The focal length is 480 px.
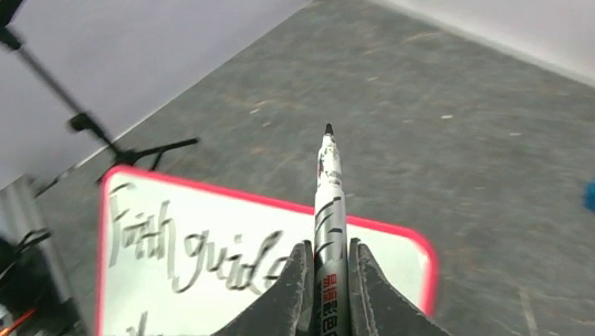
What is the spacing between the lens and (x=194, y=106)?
0.897 metres

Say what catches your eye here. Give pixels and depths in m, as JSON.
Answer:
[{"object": "marker", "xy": [325, 181], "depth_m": 0.159}]

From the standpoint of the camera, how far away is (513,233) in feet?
1.672

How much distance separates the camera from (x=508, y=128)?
0.609 m

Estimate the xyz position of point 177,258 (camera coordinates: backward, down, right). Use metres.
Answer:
(-0.442, 0.083, -0.108)

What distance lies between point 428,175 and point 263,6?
1.986 feet

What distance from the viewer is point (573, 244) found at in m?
0.477

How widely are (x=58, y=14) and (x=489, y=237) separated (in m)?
0.774

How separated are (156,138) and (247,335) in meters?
0.834

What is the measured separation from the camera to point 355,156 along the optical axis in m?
0.673

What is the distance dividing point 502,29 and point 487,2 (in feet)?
0.152

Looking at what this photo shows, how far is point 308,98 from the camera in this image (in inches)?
31.41

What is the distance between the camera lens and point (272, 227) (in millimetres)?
380

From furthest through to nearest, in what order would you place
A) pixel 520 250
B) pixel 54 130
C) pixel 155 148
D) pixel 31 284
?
pixel 54 130, pixel 155 148, pixel 31 284, pixel 520 250

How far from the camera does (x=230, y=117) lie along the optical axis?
2.745ft

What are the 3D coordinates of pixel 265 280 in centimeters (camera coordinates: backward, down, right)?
(-38.4, 9.1, -2.5)

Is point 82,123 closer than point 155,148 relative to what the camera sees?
Yes

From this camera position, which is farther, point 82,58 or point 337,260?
point 82,58
